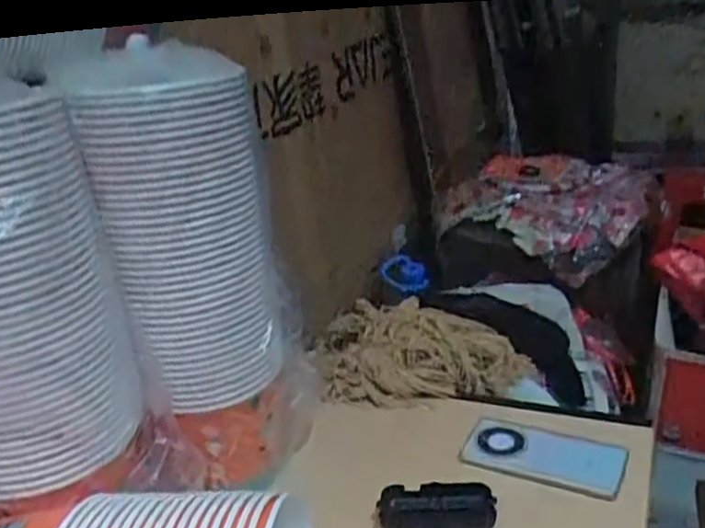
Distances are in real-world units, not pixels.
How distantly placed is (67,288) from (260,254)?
0.168 metres

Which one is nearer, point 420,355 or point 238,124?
point 238,124

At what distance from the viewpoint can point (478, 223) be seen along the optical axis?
1.516 metres

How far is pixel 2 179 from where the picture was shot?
506 mm

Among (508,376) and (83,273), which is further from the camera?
(508,376)

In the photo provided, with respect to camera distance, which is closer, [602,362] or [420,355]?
[420,355]

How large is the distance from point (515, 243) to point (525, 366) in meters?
0.613

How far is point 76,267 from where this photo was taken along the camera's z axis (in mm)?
564

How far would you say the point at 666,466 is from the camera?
1327 mm

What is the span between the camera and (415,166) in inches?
61.50

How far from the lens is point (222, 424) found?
67.1 centimetres

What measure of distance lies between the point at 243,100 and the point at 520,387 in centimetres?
55.2

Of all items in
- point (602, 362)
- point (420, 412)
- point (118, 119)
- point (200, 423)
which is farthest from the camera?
point (602, 362)

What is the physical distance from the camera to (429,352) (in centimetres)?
88.4

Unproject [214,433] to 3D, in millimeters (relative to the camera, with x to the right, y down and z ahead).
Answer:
(-133, 164, 671)

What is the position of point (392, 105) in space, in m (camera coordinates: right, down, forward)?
(0.084, -0.334, 1.471)

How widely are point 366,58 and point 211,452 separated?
0.943 meters

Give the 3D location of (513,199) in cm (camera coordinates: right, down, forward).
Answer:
(36.1, -14.6, 156.9)

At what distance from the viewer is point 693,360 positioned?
50.13 inches

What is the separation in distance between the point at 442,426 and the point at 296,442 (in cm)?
18.3

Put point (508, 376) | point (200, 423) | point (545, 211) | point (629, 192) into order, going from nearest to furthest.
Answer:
point (200, 423), point (508, 376), point (545, 211), point (629, 192)

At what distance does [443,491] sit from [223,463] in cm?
21.9

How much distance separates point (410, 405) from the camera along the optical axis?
86.2 cm
